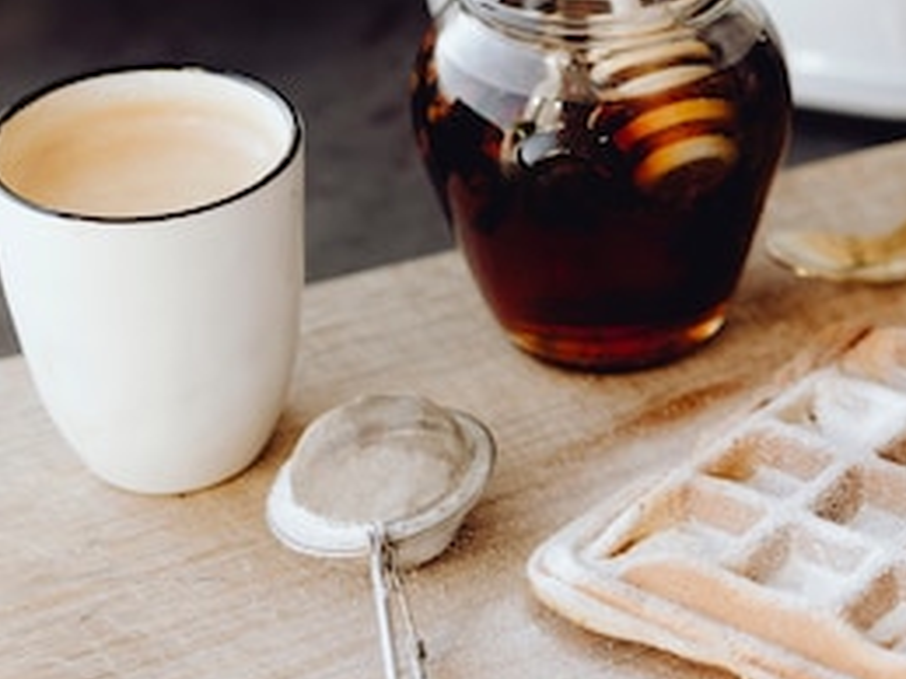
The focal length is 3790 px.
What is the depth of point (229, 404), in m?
0.745
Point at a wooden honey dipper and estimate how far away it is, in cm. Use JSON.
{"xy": [645, 40], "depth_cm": 76.8}
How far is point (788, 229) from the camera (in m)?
0.854
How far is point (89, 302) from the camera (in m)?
0.718
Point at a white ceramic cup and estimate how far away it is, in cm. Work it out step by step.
Location: (152, 264)
Opposite edges: (127, 71), (183, 491)
Apparent size = √((183 - 127)² + (491 - 71)²) = 424 px
Real size ≈ 8.2 cm
Distance from the camera = focal length × real size / apparent size = 3790 × 8.2 / 424 = 73.3 cm
